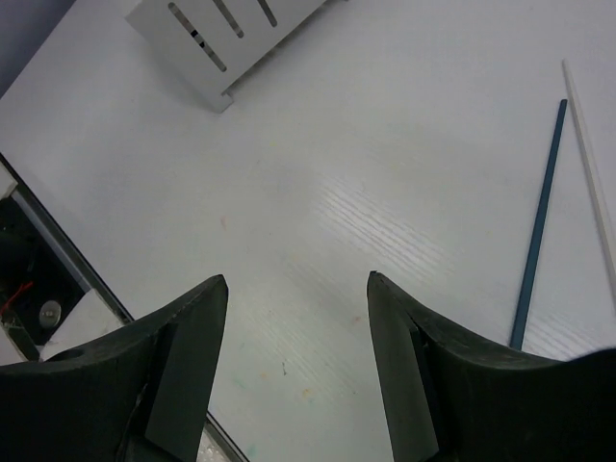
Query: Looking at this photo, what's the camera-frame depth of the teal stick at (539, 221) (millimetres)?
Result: About 258 mm.
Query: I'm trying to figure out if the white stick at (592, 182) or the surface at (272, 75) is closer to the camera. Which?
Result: The white stick at (592, 182).
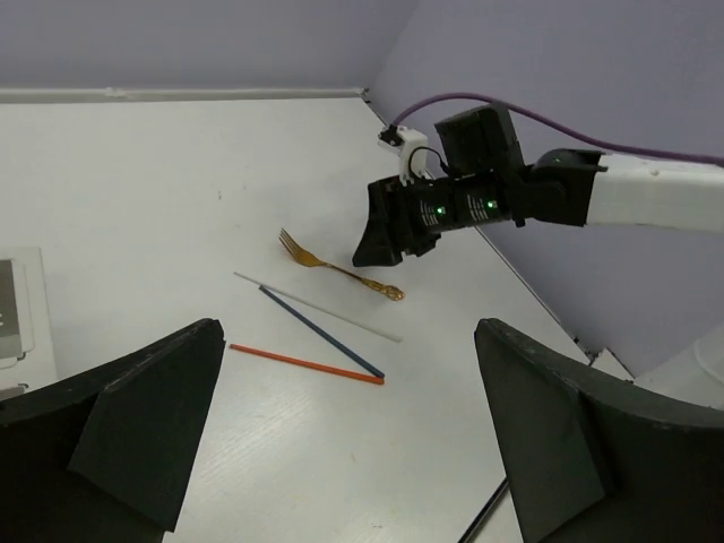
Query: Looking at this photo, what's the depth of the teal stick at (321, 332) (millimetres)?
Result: About 538 mm.
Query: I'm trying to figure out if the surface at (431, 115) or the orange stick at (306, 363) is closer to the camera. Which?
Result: The orange stick at (306, 363).
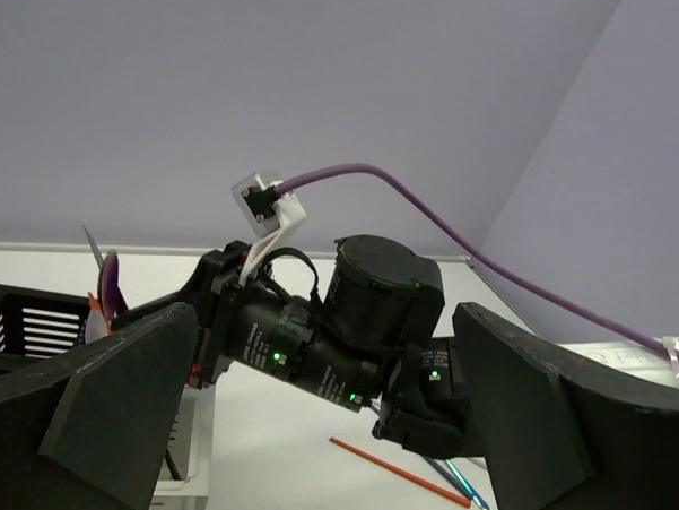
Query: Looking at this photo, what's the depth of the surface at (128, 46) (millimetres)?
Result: About 589 mm.
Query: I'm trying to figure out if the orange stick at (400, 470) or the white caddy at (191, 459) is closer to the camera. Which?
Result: The white caddy.
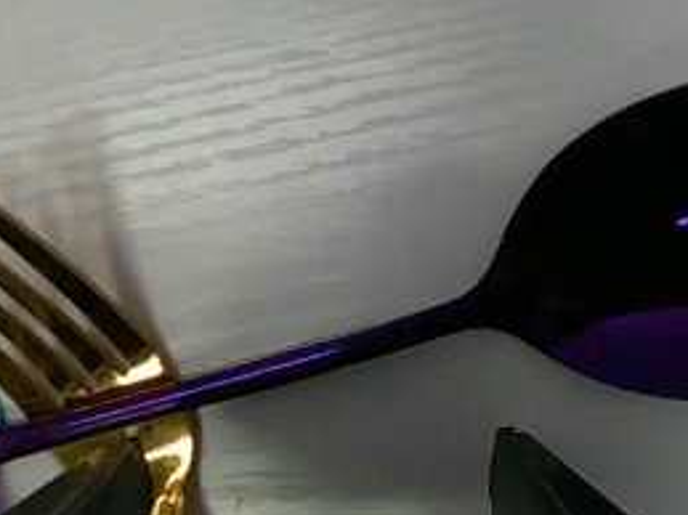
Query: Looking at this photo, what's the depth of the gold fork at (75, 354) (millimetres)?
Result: About 163 mm.
